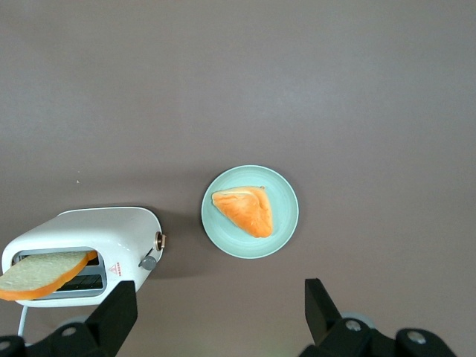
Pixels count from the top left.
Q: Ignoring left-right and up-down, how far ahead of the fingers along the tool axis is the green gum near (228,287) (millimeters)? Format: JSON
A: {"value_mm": null}
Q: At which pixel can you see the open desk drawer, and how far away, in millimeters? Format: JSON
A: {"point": null, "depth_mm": null}
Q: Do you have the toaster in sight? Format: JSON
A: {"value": true}
